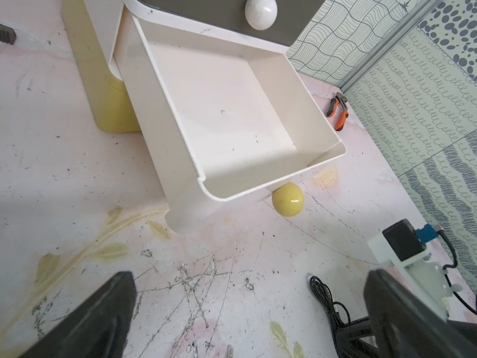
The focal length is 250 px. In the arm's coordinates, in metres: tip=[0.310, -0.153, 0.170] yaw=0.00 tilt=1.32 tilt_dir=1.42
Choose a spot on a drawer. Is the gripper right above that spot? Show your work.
Drawer: pixel (239, 134)
Where the gripper would land: (147, 352)
Gap right in the picture ≈ 0.026 m
Gap up in the picture ≈ 0.168 m
Picture right, in the arm's axes = (cos(yaw), sin(yaw)) = (cos(0.00), sin(0.00)) = (1.000, 0.000)
Picture up, in the arm's axes = (-sin(yaw), cos(yaw)) = (0.000, 1.000)
Move = gap right × picture right + gap up × picture up = 0.026 × (1.000, 0.000) + 0.168 × (0.000, 1.000) = (0.026, 0.168) m
New position = tip + move = (0.310, -0.153) + (0.026, 0.168) = (0.336, 0.015) m
Length of the move = √(0.026² + 0.168²) = 0.170 m
Lined up (within 0.02 m)? 0.170 ≥ 0.02, so no
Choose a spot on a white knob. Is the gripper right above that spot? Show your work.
White knob: pixel (260, 5)
Where the gripper would land: (147, 352)
Gap right in the picture ≈ -0.013 m (as if seen from straight overhead; perspective puts the point's pixel right of the landing spot)
Gap up in the picture ≈ 0.191 m
Picture right, in the arm's axes = (cos(yaw), sin(yaw)) = (cos(0.00), sin(0.00)) = (1.000, 0.000)
Picture up, in the arm's axes = (-sin(yaw), cos(yaw)) = (0.000, 1.000)
Move = gap right × picture right + gap up × picture up = -0.013 × (1.000, 0.000) + 0.191 × (0.000, 1.000) = (-0.013, 0.191) m
New position = tip + move = (0.310, -0.153) + (-0.013, 0.191) = (0.297, 0.038) m
Length of the move = √((-0.013)² + 0.191²) = 0.191 m
Lined up (within 0.02 m)? 0.191 ≥ 0.02, so no
